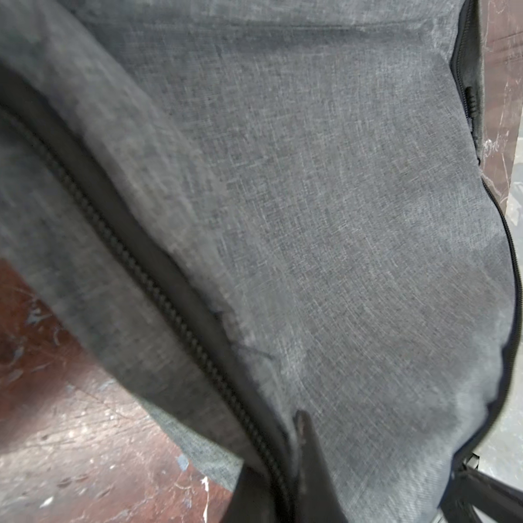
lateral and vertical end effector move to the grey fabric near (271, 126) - 0.2 inches to the left, then 3.2 inches up
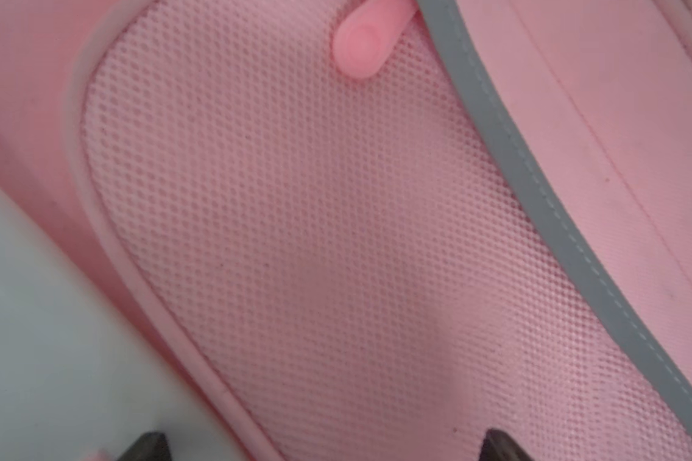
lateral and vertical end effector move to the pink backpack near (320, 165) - 0.0 inches to the left, then 2.0 inches up
